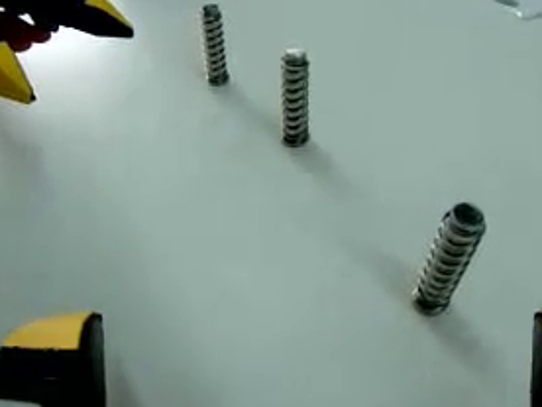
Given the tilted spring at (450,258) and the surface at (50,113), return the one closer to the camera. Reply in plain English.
The closer one is the tilted spring at (450,258).
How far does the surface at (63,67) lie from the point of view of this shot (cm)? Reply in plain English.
About 32.3 centimeters from the camera.
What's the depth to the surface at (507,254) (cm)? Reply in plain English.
The depth is 17.8 centimeters.
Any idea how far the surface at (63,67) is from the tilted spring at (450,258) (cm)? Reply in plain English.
Around 34.0 centimeters, point to point.
